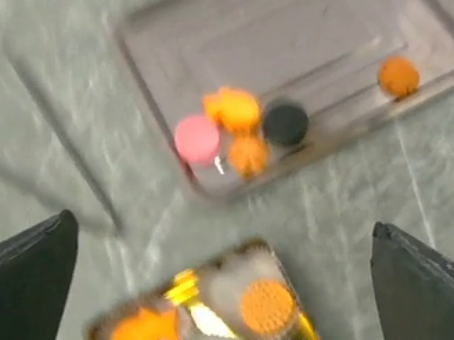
Report the 3D vector pointing from the gripper's fingertips to the pink cookie. Axes: x forward, y left, z up. Units: mm.
387, 39, 42
